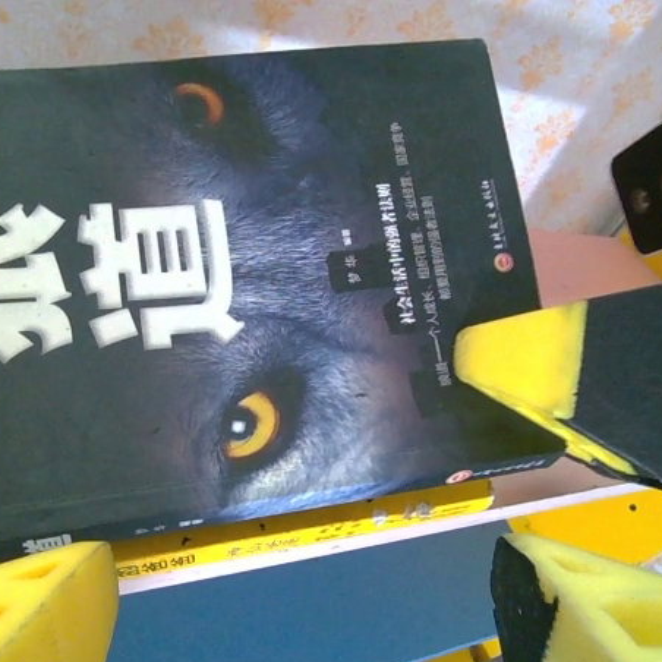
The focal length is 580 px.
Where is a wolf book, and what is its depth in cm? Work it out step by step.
Pixel: (151, 296)
Edge pixels: (178, 62), (200, 523)
Apparent span = √((200 − 178)² + (523 − 62)²) = 462 px
Actual span ≈ 13.6 cm
Distance = focal length × actual span / apparent span = 580 × 13.6 / 462 = 17.1 cm
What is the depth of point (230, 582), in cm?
43.9
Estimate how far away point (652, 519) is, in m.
0.442
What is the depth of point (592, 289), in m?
0.382
